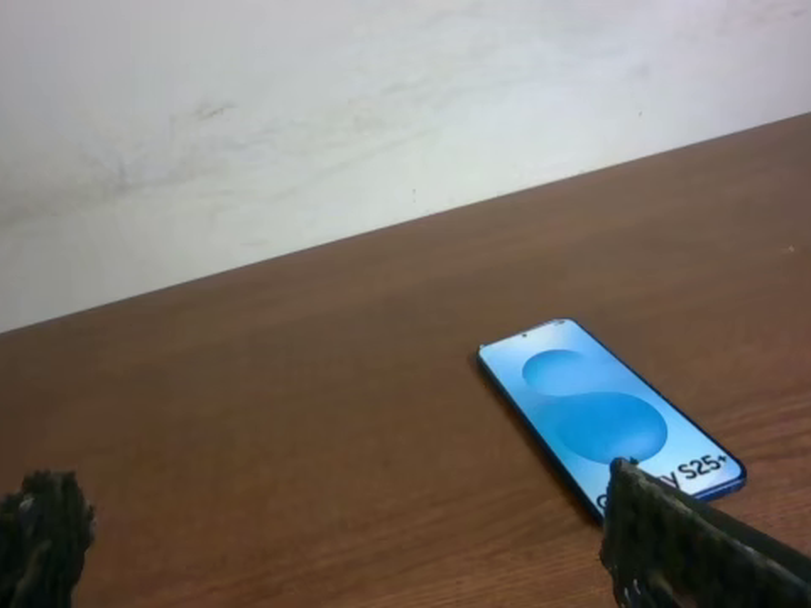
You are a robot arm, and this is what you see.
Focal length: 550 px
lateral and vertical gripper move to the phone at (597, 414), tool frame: right: 141mm and down: 120mm
